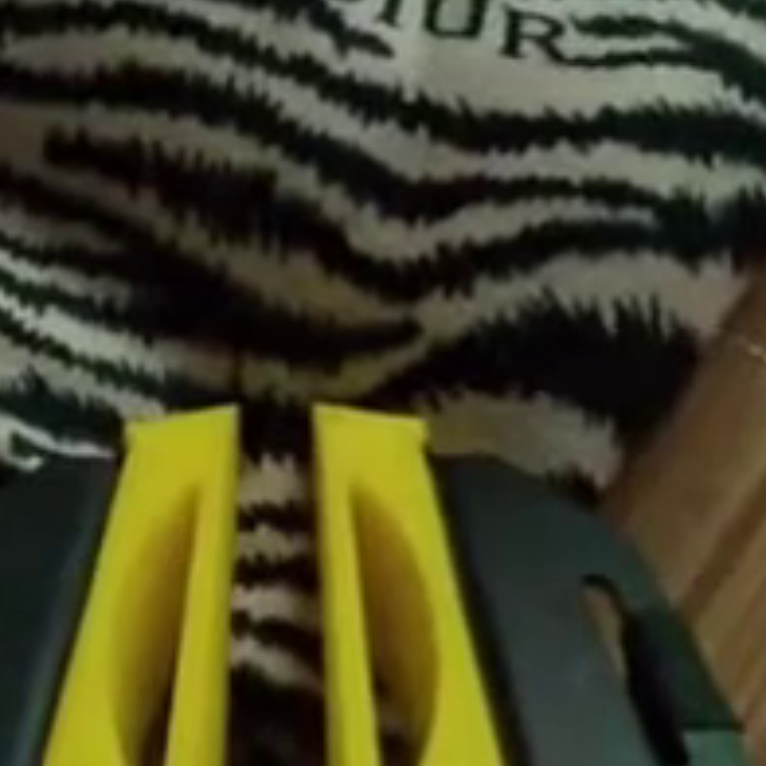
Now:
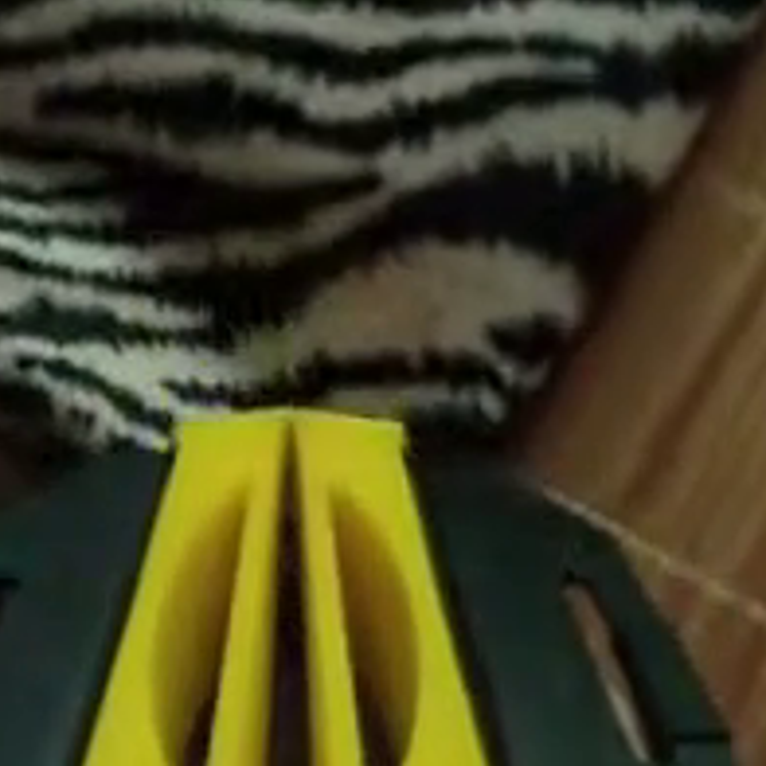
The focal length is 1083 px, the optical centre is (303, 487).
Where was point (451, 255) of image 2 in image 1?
[486, 406]
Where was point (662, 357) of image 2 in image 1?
[691, 522]
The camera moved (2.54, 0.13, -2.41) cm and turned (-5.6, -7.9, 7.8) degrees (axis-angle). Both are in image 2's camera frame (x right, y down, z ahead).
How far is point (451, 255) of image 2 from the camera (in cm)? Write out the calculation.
Match in image 1: (486, 406)
Lens distortion: small
Without the rotation = (486, 406) rotated by (5.6, 7.9, -7.8) degrees = (627, 258)
Disparity in x = 627 - 451 = 176 px
Pixels from centre = 627 - 303 = 324 px
Depth = (focal length * move right - pixels from centre * move ahead) / disparity = (1083 * 2.54 - 324 * (-2.41)) / 176 = (2750.82 - (-780.84)) / 176 = 3531.66 / 176 = 20.1 cm
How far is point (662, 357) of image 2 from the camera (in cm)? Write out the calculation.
Match in image 1: (691, 522)
Lens distortion: too large to triangulate
Estimated depth ≈ 19.8 cm
